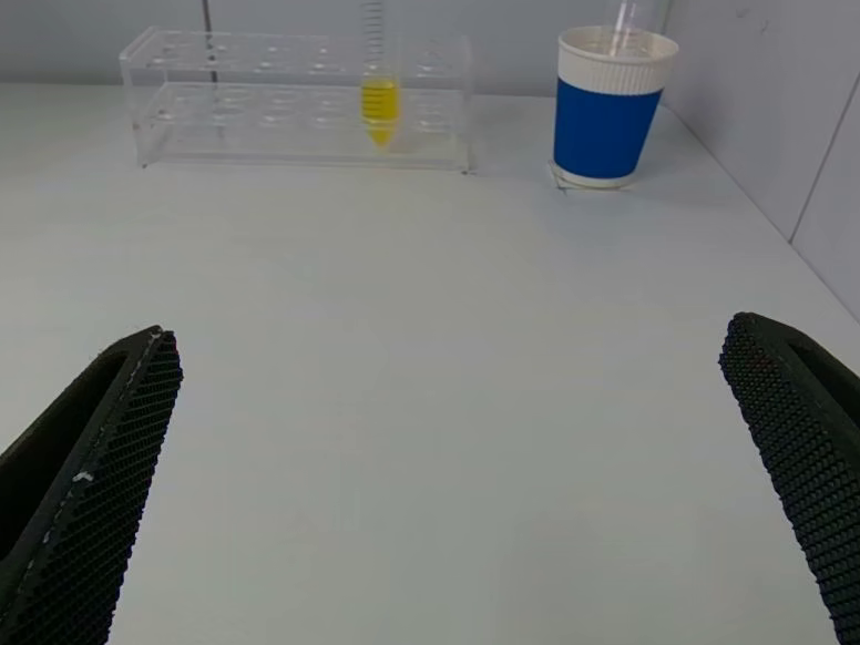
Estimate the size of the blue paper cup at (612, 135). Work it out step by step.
Physical span ≈ 8.9 cm
Edges: (609, 188), (618, 56)
Apparent span = √((618 − 609)² + (188 − 56)²) = 132 px
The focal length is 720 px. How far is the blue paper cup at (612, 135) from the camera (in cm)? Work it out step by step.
Distance = focal length × physical span ÷ apparent span = 720 × 8.9 ÷ 132 = 48.5 cm
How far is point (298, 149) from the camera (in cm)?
52.7
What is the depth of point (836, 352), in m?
0.36
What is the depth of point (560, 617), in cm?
23.8
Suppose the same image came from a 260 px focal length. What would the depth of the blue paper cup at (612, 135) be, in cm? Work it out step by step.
Distance = focal length × physical span ÷ apparent span = 260 × 8.9 ÷ 132 = 17.5 cm
